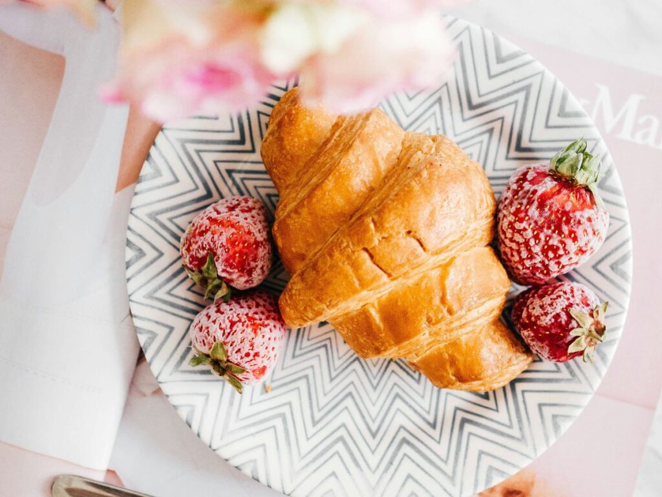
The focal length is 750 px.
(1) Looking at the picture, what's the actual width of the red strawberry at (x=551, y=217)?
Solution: I'd put it at 4.1 centimeters.
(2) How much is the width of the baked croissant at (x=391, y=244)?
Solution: 8.9 centimeters
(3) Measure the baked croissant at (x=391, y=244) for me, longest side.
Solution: I'd say 12.9 centimeters.
